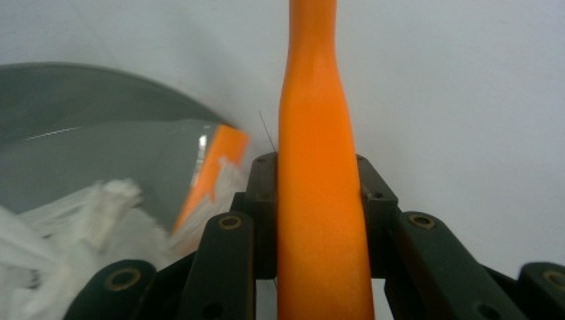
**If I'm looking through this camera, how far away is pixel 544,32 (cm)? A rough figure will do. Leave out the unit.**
20

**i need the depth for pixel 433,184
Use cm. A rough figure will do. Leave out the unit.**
15

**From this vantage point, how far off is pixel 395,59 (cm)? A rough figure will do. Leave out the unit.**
18

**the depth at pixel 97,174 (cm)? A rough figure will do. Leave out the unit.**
16

